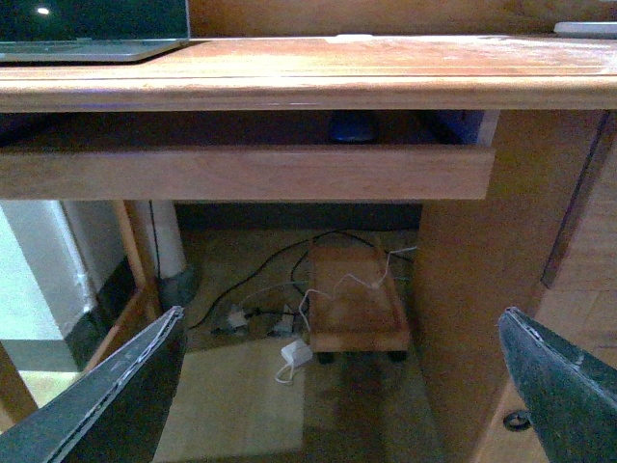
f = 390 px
The left/right gap between the gripper fingers and the mouse measures three centimetres right.
From the viewpoint of this photo, the mouse is thirty-six centimetres away.
